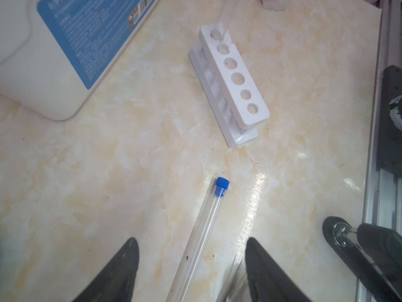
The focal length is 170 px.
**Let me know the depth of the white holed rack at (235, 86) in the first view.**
207 mm

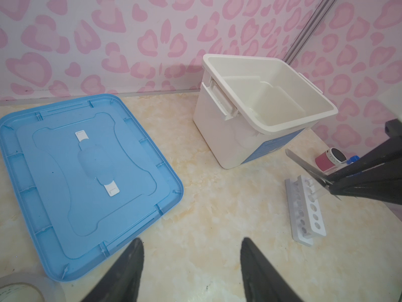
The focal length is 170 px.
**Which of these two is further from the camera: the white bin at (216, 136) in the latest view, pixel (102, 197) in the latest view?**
The white bin at (216, 136) in the latest view

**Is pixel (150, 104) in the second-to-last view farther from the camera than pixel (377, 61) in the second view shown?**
No

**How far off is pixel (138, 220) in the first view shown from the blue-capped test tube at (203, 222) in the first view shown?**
78 mm

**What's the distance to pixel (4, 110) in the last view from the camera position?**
332 mm

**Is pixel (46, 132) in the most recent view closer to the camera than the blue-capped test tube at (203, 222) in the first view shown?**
No

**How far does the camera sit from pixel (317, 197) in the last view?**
413 mm

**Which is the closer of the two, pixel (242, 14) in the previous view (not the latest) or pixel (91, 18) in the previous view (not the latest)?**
Pixel (91, 18) in the previous view (not the latest)

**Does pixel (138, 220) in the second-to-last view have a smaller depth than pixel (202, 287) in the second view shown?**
Yes

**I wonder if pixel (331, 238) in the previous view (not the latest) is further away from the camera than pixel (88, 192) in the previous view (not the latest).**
Yes

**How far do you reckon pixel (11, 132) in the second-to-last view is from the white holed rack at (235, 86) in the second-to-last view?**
274 mm

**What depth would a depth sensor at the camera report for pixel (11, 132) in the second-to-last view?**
187 mm

